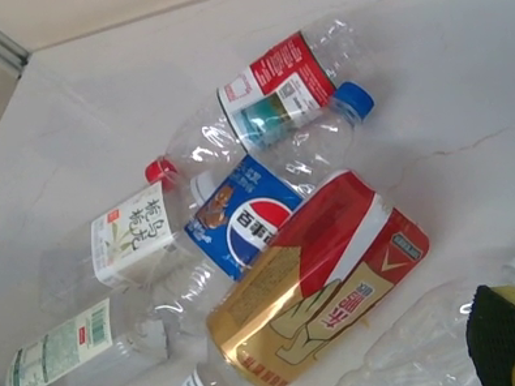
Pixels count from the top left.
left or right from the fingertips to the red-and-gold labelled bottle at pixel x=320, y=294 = Right.
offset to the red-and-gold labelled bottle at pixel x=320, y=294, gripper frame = Right by 6.0 cm; down by 15.0 cm; forward by 15.4 cm.
